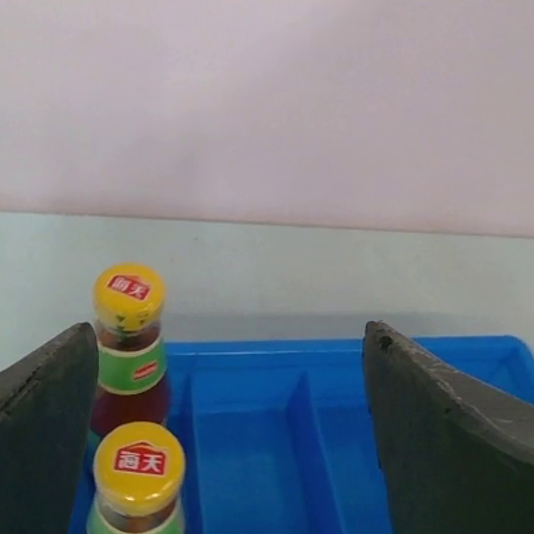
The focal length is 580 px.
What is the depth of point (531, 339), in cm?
56.2
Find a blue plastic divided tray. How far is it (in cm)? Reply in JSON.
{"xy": [286, 508], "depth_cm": 40.5}
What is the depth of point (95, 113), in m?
0.501
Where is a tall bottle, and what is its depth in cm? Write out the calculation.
Position in the image: (134, 523)
Edges: (91, 506), (179, 506)
Span in the image = 179 - 91 = 88 px
Real span ~ 3.5 cm
Depth = focal length * real span / span in the image = 580 * 3.5 / 88 = 23.1 cm
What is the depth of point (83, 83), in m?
0.478
